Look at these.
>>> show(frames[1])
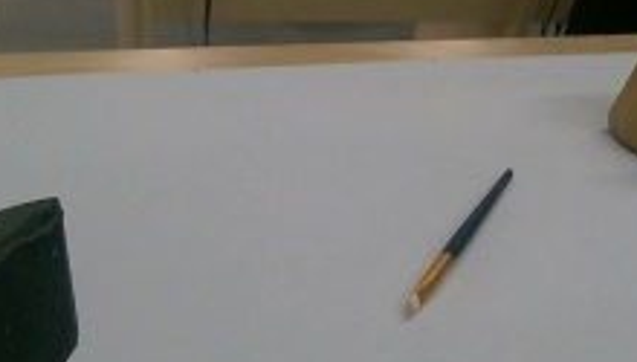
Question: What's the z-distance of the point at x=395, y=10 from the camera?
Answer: 1859 millimeters

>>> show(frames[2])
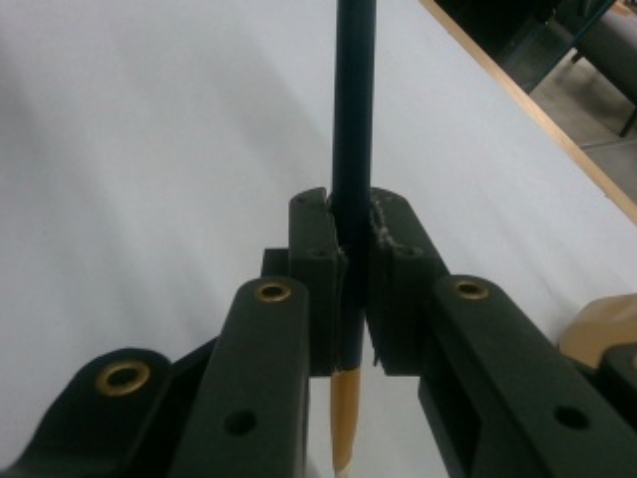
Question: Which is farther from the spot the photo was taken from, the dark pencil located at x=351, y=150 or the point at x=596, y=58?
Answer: the point at x=596, y=58

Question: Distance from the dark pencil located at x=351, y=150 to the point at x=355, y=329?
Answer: 42 millimeters

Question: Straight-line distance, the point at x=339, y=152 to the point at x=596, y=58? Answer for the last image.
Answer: 3473 millimeters

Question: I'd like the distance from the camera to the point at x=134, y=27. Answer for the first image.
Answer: 1776 millimeters

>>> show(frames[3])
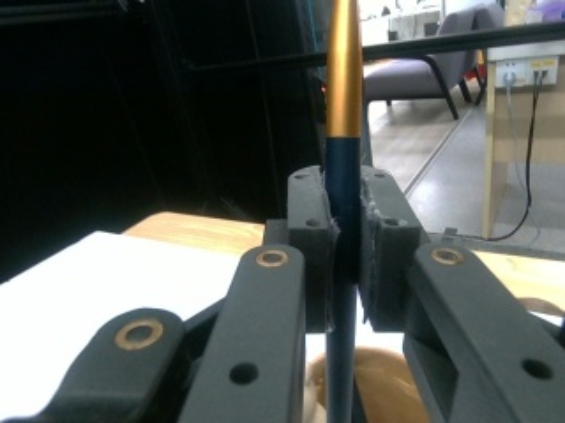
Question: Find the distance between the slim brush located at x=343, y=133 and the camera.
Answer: 95 millimeters

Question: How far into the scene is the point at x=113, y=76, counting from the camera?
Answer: 1287 millimeters

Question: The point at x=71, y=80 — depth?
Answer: 1185 millimeters

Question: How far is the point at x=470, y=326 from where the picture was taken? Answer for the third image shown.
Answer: 55 millimeters

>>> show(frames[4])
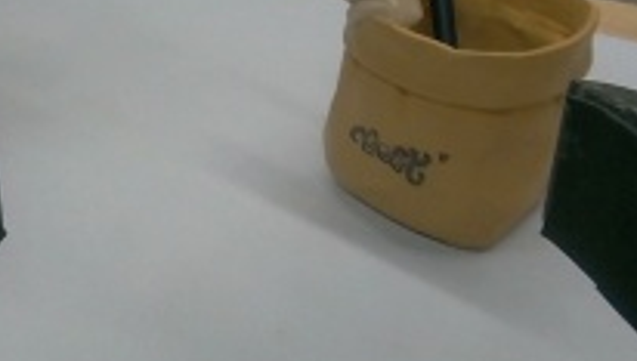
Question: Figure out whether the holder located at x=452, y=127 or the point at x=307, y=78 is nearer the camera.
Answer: the holder located at x=452, y=127

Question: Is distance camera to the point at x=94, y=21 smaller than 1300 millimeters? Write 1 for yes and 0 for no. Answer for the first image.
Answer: 0

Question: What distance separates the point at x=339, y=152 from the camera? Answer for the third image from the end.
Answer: 99 millimeters

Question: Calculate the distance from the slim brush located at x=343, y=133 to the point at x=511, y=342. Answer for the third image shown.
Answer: 60 millimeters

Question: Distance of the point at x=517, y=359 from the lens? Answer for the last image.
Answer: 209 millimeters

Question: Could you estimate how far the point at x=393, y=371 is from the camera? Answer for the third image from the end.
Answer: 85 millimeters

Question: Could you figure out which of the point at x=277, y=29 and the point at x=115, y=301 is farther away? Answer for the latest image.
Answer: the point at x=277, y=29

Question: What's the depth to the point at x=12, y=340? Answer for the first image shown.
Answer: 75 millimeters

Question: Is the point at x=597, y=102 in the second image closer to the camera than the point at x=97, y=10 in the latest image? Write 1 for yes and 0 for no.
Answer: 0

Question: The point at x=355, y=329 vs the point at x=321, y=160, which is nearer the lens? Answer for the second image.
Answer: the point at x=355, y=329

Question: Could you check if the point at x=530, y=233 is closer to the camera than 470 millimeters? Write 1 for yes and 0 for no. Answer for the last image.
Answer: 1

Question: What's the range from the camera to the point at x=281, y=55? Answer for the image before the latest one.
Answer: 1244 millimeters

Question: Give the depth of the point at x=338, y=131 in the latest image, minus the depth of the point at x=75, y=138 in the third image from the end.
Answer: 90 millimeters

